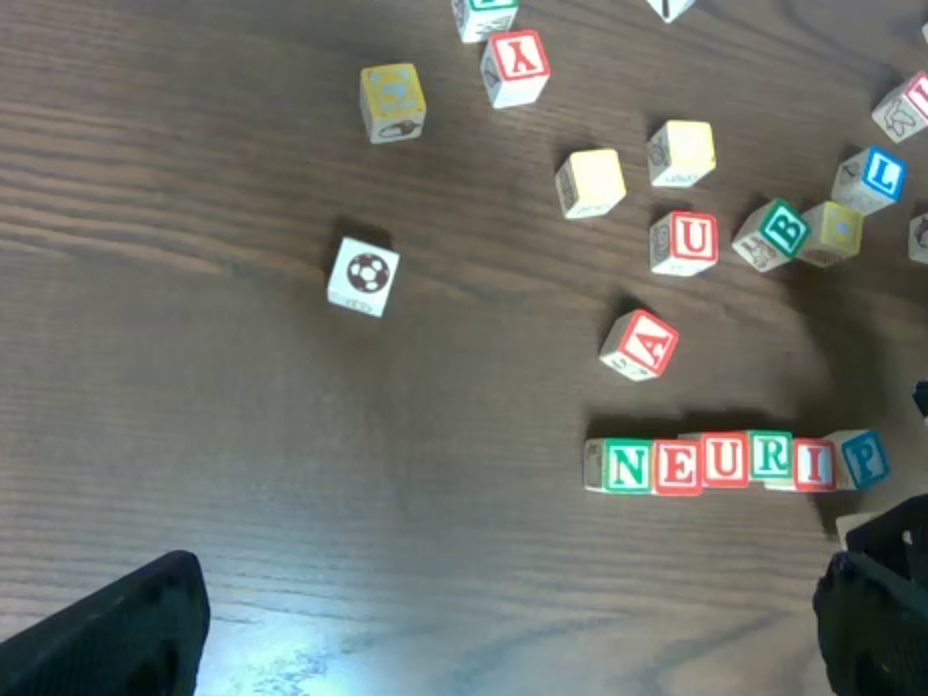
Can the hand, opened 90 millimetres, get around the patterned cube at (687, 231)?
Options: No | Yes
=> Yes
From this photo, how wide is the yellow-faced cube at (393, 101)? I need it in millimetres.
=> 34 millimetres.
